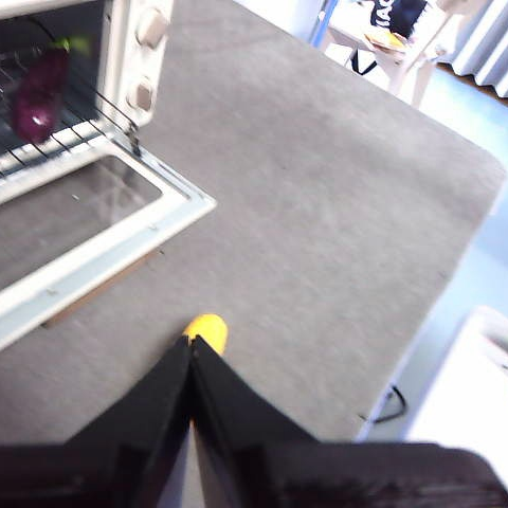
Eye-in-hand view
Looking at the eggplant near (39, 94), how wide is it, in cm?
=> ~4.3 cm.
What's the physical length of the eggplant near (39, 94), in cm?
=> ~9.4 cm.
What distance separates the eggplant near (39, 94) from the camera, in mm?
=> ~457 mm.
